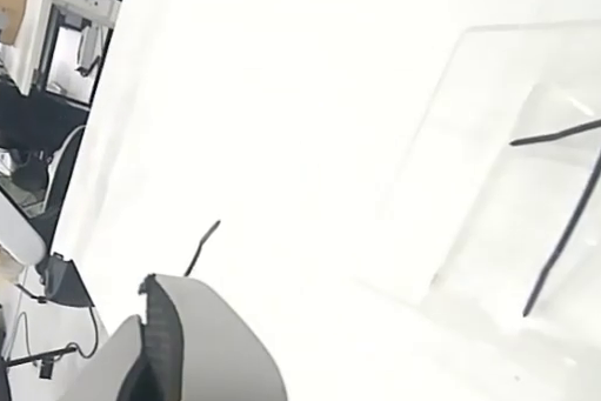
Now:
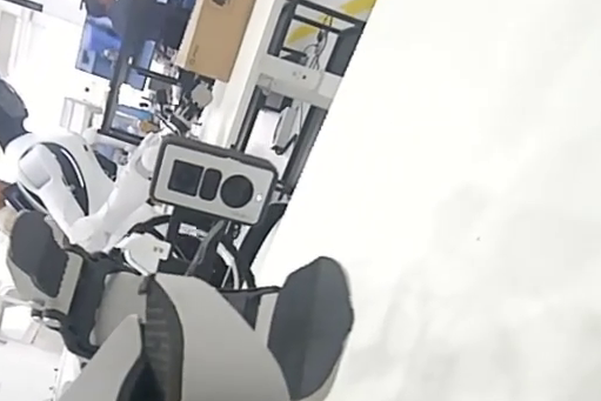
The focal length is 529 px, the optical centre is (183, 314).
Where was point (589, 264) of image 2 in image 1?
[241, 171]
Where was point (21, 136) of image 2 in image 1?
out of view
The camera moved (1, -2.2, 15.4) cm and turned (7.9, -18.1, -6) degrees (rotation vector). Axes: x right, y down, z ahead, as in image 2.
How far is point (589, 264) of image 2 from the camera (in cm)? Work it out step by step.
Match in image 1: (241, 171)
Lens distortion: too large to triangulate
Estimated depth ≈ 20.0 cm
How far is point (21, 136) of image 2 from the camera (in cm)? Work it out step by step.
Match in image 1: out of view, so can't triangulate
Estimated depth ≈ 157.0 cm
